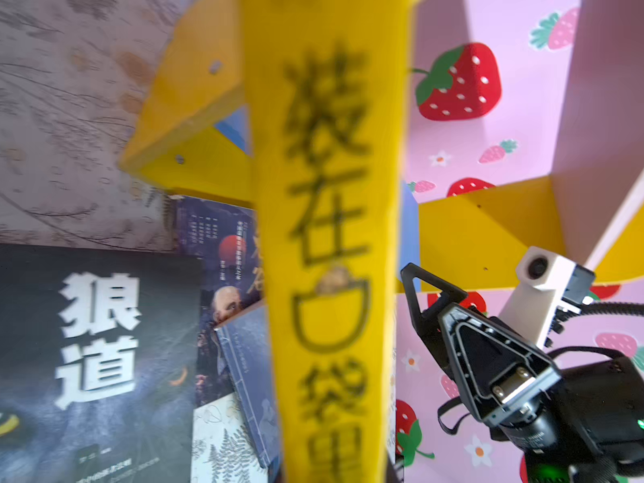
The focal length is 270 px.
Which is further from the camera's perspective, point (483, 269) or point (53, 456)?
point (483, 269)

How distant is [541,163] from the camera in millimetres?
723

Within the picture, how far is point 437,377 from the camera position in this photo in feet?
2.46

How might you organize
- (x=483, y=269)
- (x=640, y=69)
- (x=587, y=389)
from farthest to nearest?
(x=483, y=269), (x=587, y=389), (x=640, y=69)

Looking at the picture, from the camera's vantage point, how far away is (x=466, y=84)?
568mm

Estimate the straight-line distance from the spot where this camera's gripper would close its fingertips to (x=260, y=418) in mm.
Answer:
297

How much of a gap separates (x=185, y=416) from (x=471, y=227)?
0.55 m

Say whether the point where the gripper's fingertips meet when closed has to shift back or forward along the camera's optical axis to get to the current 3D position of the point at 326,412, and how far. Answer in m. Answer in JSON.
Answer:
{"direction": "back", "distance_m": 0.040}

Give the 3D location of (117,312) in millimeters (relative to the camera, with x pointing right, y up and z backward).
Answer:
(-170, -56, -233)

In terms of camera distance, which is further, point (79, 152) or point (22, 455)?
point (79, 152)

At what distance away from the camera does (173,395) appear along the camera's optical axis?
25.5 centimetres

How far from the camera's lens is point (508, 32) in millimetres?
477

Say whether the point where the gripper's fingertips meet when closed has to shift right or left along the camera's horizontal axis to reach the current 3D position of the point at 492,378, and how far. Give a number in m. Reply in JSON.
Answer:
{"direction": "right", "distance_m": 0.122}

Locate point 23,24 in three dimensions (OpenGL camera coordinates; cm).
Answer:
(-23.4, 16.1, -23.5)

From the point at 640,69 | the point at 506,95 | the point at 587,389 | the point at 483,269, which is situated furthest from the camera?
the point at 506,95

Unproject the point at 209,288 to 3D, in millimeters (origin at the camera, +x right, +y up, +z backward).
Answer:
(-126, -51, -313)

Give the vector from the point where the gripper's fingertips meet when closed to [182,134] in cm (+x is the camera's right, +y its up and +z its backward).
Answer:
(-11.1, 13.1, -12.7)

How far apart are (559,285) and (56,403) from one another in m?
0.40

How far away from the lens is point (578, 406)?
0.21m

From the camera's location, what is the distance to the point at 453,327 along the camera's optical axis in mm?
187

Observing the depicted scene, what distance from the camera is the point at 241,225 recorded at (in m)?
0.35

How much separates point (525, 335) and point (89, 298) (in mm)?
361

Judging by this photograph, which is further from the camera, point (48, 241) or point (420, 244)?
point (420, 244)

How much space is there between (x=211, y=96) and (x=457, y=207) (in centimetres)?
53.2

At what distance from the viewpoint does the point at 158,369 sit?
9.84 inches

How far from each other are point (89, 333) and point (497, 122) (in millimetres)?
805

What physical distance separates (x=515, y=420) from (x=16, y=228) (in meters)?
0.43
